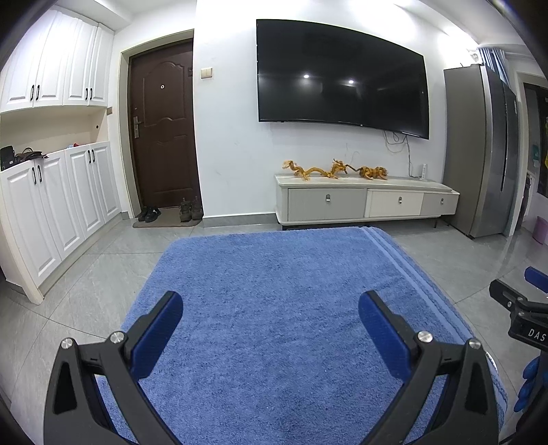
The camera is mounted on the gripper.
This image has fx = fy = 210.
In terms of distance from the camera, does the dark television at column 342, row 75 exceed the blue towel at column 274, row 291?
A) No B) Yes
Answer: B
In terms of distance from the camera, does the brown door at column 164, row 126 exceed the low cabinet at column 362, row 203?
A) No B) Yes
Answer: B
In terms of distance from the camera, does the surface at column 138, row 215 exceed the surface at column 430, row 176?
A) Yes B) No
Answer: A
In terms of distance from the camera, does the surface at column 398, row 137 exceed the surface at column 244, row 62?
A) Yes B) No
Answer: A
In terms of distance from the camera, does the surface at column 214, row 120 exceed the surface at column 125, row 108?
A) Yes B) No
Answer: B
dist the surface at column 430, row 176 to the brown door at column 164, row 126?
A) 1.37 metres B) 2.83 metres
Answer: B
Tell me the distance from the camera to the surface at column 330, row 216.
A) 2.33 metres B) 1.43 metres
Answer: B
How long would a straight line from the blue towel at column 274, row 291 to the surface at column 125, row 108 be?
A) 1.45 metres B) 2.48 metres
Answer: B
